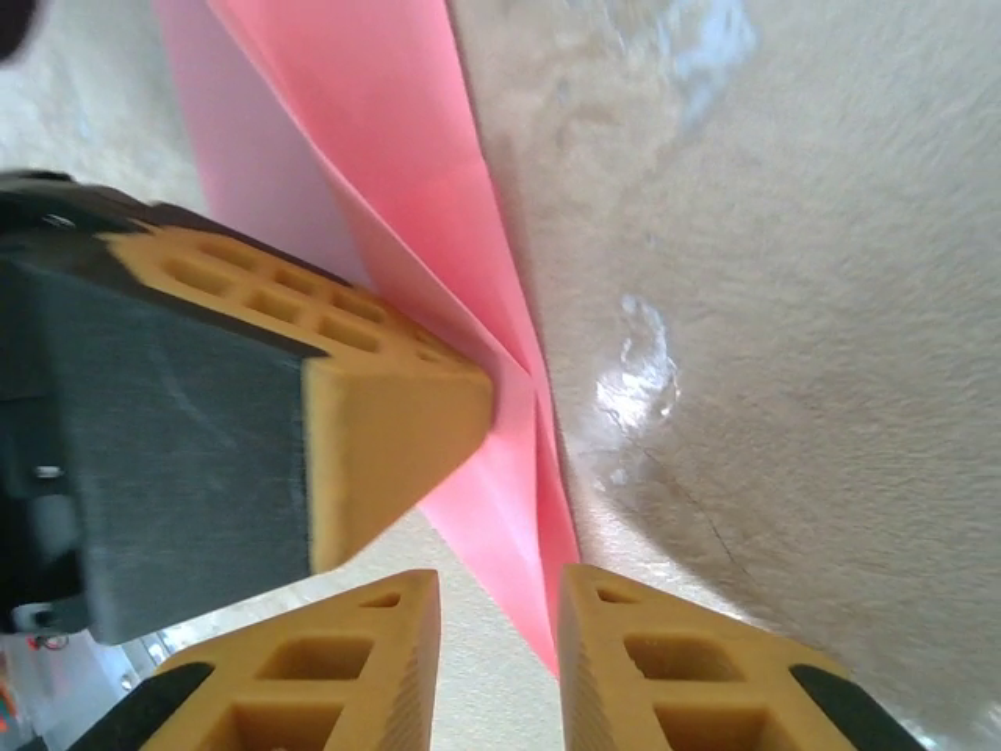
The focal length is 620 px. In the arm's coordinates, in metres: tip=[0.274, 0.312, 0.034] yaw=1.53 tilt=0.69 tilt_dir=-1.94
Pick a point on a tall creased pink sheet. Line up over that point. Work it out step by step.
Tall creased pink sheet: pixel (366, 74)
Spot straight below the gripper: (579, 535)
Offset right in the picture ≈ -0.049 m
Offset up in the picture ≈ 0.083 m
Picture right, in the arm's axes = (cos(yaw), sin(yaw)) = (cos(1.53), sin(1.53)) = (0.041, 0.999)
Picture up, in the arm's axes = (-sin(yaw), cos(yaw)) = (-0.999, 0.041)
Move = offset right × picture right + offset up × picture up = -0.049 × (0.041, 0.999) + 0.083 × (-0.999, 0.041) = (-0.085, -0.046) m
New position = tip + move = (0.274, 0.312) + (-0.085, -0.046) = (0.189, 0.266) m
Distance to move = √((-0.085)² + (-0.046)²) = 0.097 m
Lined up to begin with (within 0.02 m)? 0.097 ≥ 0.02, so no
